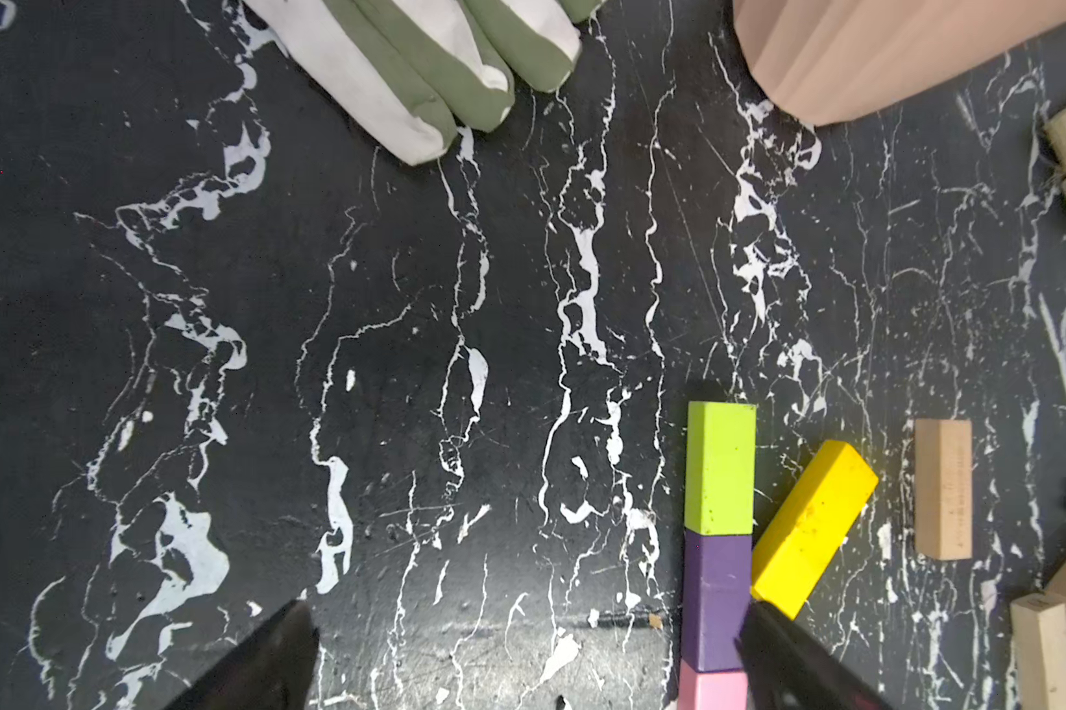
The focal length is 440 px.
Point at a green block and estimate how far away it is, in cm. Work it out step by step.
Position in the image: (719, 423)
Edge pixels: (687, 468), (754, 470)
Size in the image = √((754 - 687)² + (470 - 468)²) = 67 px
Real size ≈ 3.3 cm
Depth = focal length · real size / size in the image = 440 · 3.3 / 67 = 21.7 cm
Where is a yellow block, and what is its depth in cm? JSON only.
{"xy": [797, 546], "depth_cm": 22.3}
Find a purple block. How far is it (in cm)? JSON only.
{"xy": [719, 555], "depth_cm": 21.1}
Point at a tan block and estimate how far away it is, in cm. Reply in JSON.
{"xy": [944, 436], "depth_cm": 25.3}
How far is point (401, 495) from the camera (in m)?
0.190
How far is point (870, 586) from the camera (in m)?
0.254
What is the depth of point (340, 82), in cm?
18.3
